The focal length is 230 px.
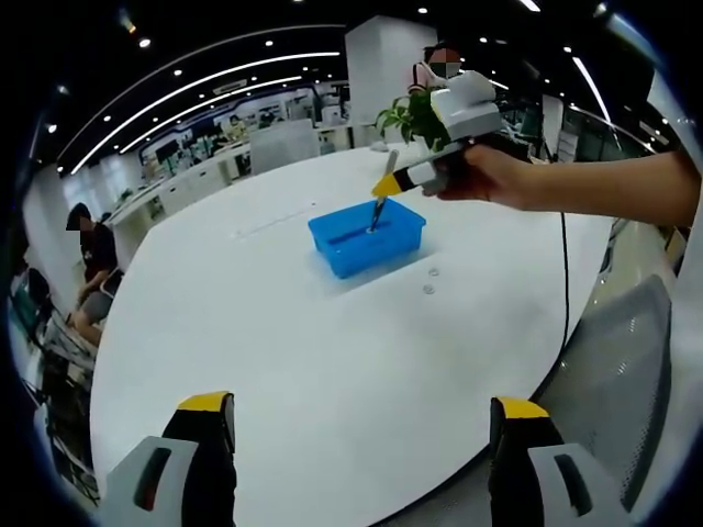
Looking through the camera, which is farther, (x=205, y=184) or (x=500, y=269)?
(x=205, y=184)

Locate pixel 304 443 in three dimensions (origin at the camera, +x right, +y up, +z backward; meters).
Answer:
(-0.059, -0.160, -0.188)

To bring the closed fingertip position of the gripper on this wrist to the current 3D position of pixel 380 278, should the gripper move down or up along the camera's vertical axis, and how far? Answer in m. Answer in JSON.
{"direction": "up", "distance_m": 0.066}

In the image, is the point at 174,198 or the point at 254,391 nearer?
the point at 254,391

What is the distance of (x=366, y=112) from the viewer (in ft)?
7.768

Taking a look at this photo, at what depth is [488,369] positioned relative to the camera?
0.228 m

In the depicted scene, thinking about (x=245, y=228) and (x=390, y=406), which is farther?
(x=245, y=228)

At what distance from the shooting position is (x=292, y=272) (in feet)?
1.229

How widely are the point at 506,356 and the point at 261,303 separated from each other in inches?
13.74

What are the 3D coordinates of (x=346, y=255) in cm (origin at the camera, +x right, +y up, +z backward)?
(-2.4, 3.9, -32.2)

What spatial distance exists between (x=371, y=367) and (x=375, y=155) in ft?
3.069

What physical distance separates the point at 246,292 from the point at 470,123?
390mm

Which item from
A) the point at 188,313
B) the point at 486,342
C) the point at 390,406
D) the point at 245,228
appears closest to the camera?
the point at 390,406

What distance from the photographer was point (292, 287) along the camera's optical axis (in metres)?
0.351

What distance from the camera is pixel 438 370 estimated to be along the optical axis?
0.237 m

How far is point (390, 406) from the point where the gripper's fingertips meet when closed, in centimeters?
12.1

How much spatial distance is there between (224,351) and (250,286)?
129 millimetres

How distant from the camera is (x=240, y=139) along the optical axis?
345.7cm

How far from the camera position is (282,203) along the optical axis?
597 millimetres

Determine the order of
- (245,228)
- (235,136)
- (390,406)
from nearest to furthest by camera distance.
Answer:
(390,406), (245,228), (235,136)

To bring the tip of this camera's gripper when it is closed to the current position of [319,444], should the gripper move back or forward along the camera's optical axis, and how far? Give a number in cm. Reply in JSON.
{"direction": "forward", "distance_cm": 7.2}

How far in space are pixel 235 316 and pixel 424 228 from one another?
1.234 feet

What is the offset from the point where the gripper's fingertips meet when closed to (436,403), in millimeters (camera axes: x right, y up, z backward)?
(72, -66, -94)

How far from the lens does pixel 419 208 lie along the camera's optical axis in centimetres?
50.8

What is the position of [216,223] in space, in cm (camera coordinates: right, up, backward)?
(-43.2, 17.7, -56.9)

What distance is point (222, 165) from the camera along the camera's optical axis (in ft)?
6.594

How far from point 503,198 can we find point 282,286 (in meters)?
0.334
